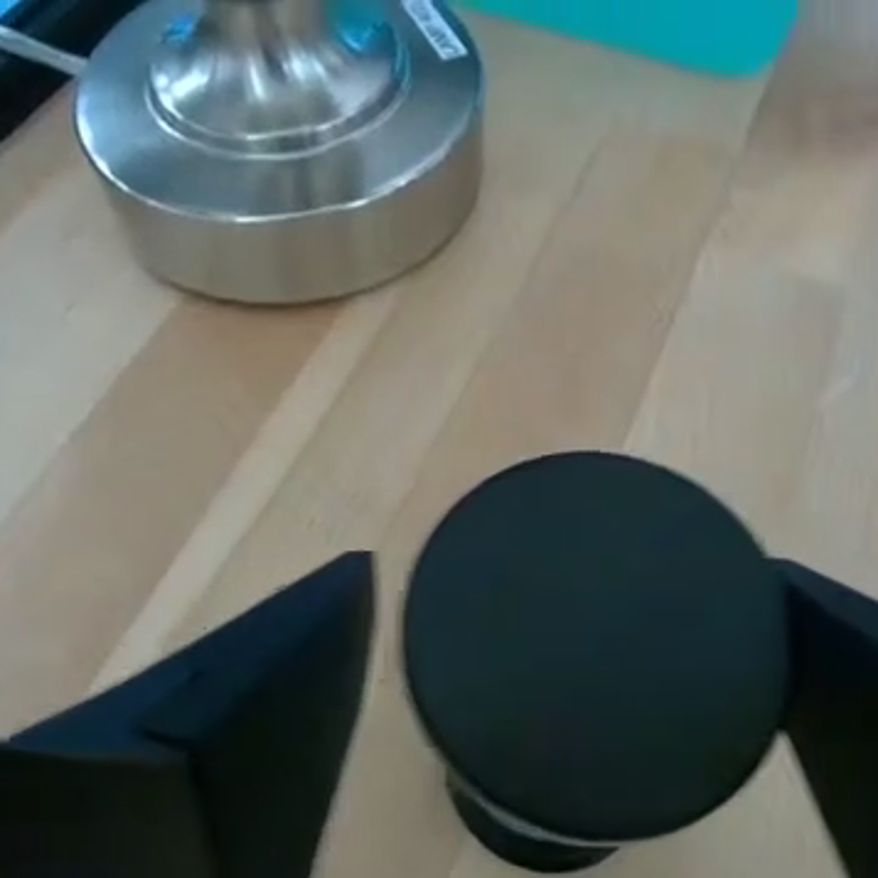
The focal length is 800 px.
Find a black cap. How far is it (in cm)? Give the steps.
Location: (593, 645)
Edge pixels: (524, 464), (675, 830)
Apparent size = sqrt((675 - 524)**2 + (830 - 464)**2) = 396 px
Physical size ~ 4.4 cm
Depth = focal length * physical size / apparent size = 800 * 4.4 / 396 = 8.9 cm
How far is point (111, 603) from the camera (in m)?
0.20
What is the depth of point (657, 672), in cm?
8.9
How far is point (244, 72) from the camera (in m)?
0.22
